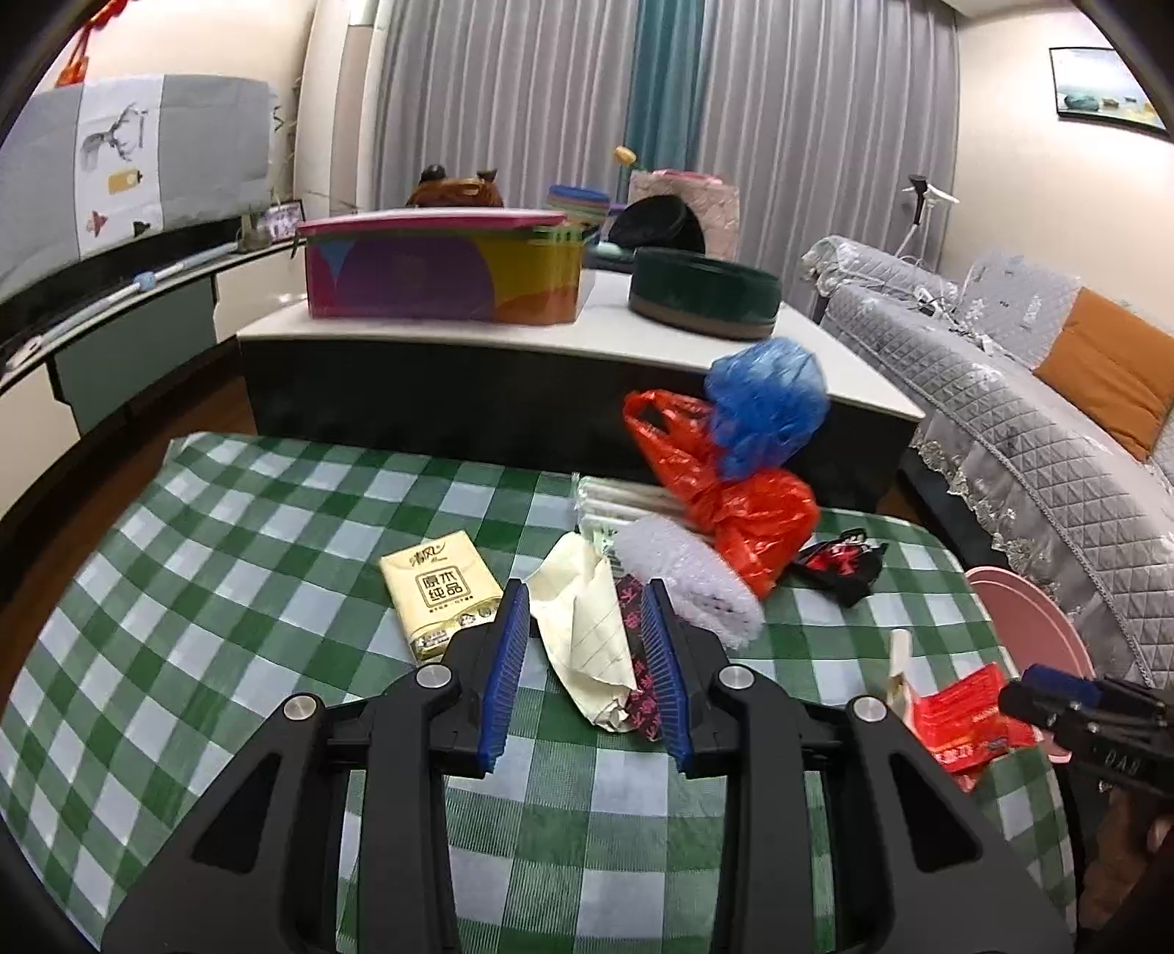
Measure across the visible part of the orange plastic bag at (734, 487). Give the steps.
Real span ≈ 13.1 cm
Edges: (648, 391), (795, 555)
Span in pixels = √((795 − 648)² + (555 − 391)²) = 220 px
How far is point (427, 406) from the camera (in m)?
0.32
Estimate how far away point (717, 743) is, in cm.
6.2
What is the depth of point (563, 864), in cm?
12.7
